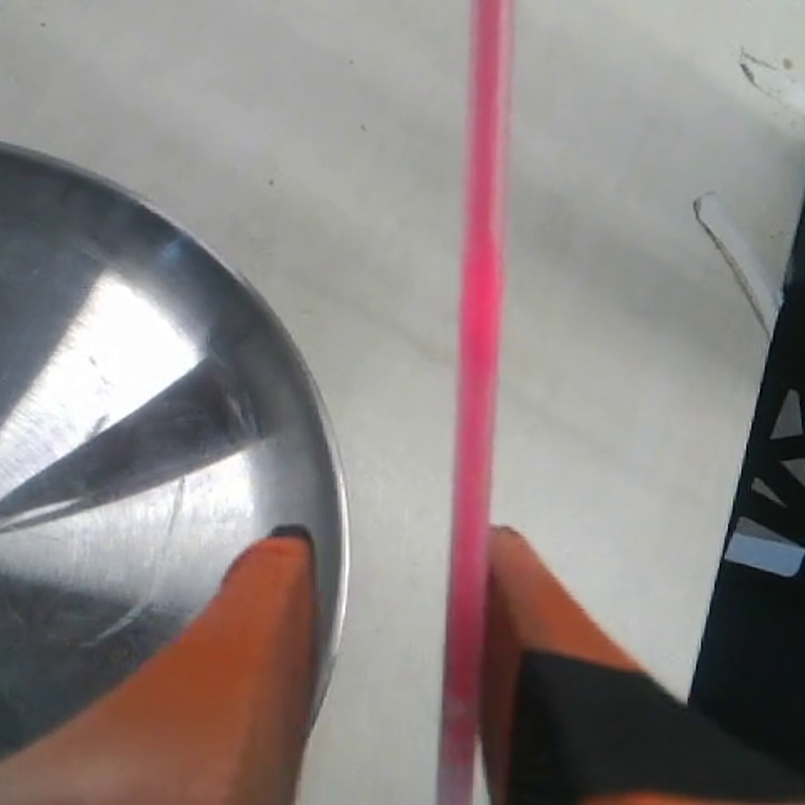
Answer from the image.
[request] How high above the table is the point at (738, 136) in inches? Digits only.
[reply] 0.0
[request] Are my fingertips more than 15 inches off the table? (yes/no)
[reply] No.
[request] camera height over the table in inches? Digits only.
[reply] 11.1
